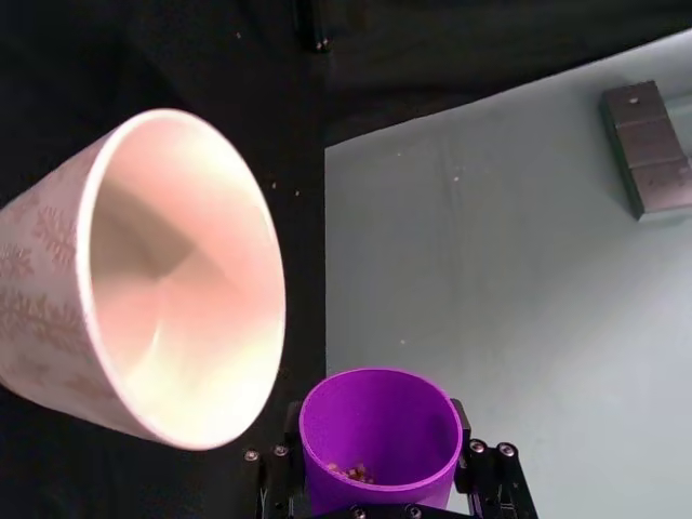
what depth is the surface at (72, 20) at 22.1 cm
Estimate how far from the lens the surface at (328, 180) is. 96.7 cm
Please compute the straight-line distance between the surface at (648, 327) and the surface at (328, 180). 66.6 cm
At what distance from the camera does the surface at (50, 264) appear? 12.0 cm
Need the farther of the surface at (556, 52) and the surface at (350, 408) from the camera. the surface at (556, 52)
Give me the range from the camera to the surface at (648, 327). 67.6 cm
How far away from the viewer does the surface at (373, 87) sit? 87.7 cm
